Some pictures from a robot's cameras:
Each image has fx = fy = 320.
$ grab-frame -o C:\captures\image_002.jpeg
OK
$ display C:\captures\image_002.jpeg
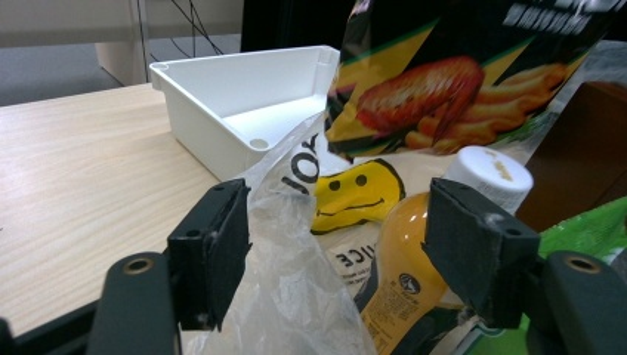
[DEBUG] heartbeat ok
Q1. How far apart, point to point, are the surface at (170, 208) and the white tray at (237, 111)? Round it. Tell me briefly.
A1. They're about 8 inches apart.

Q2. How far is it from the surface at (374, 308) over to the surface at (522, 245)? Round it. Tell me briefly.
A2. Best guess: 5 inches.

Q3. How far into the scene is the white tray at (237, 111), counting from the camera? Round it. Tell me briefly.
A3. The camera is 18 inches from the white tray at (237, 111).

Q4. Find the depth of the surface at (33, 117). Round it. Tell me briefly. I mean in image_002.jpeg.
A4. It's roughly 14 inches from the lens.

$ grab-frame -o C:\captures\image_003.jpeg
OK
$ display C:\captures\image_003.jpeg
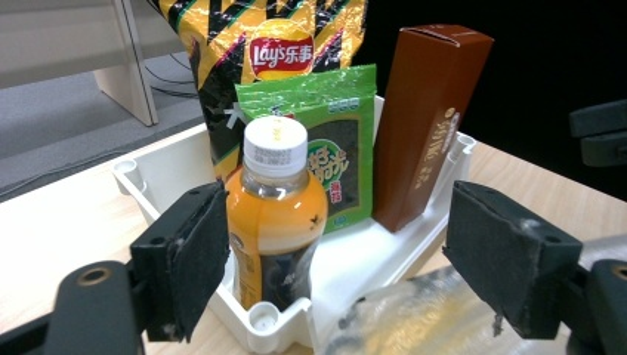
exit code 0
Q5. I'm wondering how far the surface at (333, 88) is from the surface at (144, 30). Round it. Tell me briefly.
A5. Around 57 inches.

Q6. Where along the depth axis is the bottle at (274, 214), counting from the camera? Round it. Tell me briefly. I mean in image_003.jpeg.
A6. It's 6 inches away.

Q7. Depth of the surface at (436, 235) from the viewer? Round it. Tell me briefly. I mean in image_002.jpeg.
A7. Looks like 4 inches.

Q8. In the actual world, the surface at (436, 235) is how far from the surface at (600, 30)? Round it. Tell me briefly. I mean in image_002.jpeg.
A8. About 5 inches apart.

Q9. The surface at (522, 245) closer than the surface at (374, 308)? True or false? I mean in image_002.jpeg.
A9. True.

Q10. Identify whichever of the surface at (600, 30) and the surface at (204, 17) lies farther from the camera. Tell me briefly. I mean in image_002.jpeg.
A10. The surface at (204, 17) is further away.

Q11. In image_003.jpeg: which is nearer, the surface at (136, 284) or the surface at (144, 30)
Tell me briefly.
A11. The surface at (136, 284) is the nearer one.

